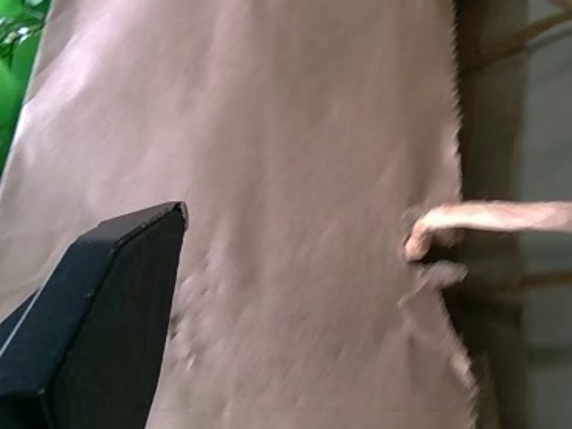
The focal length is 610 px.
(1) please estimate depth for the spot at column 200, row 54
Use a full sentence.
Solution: From the lens, the spot at column 200, row 54 is about 18.4 cm away.
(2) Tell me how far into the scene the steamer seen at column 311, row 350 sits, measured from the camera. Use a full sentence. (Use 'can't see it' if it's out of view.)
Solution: can't see it
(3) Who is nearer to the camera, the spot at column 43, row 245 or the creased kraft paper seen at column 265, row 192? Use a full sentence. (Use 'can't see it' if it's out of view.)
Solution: Comparing the spot at column 43, row 245 with the creased kraft paper seen at column 265, row 192, the nearer to the camera is the creased kraft paper seen at column 265, row 192.
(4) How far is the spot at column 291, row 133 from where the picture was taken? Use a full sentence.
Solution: Measured from the camera, the spot at column 291, row 133 is 15.4 cm away.
